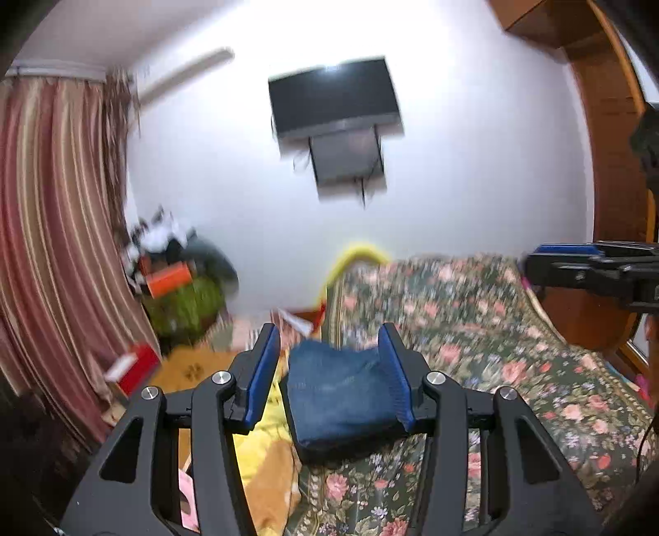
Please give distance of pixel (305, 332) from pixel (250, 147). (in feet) approx. 3.8 feet
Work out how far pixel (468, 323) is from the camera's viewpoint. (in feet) approx. 2.2 feet
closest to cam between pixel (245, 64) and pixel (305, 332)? pixel (305, 332)
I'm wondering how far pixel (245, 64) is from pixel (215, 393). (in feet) approx. 6.1 feet
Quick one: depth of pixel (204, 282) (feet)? approx. 5.0 feet
